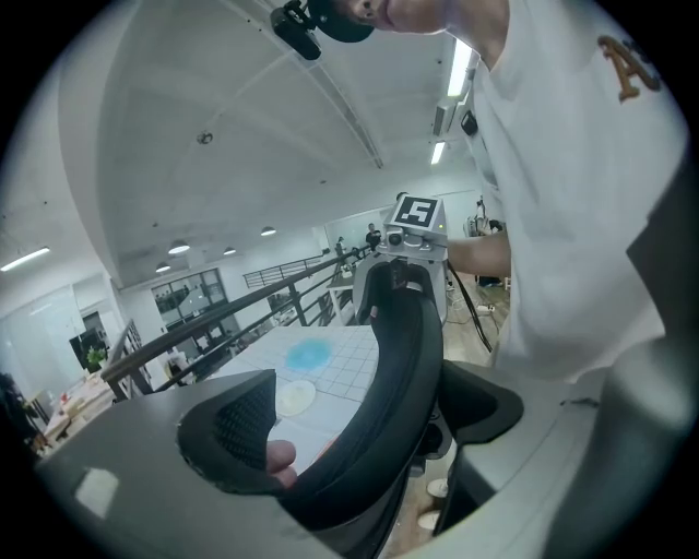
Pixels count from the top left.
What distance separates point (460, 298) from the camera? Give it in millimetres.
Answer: 2525 mm
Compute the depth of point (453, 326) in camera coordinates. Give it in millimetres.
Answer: 1890 mm
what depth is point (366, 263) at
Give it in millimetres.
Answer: 256 mm
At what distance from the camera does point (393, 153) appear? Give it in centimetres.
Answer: 401.7 cm
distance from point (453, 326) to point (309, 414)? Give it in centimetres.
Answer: 204.6 cm
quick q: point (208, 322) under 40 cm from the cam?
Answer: no
